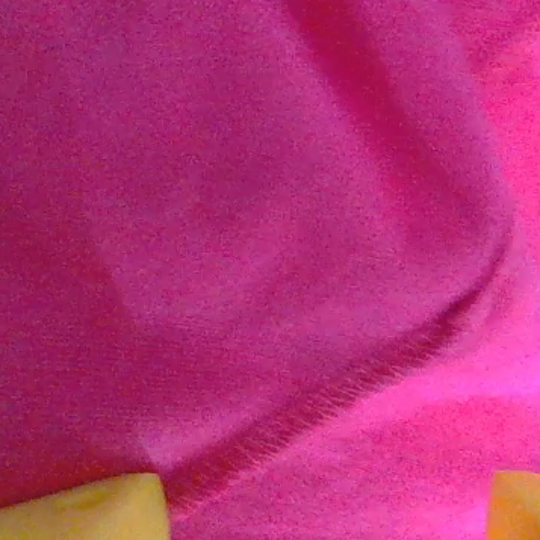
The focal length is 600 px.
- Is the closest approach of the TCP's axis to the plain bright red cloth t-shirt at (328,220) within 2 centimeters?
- Nope
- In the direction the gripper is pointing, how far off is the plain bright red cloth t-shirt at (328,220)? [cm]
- 2.0 centimeters
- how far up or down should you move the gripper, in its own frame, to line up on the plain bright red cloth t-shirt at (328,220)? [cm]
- Up: 4.0 centimeters
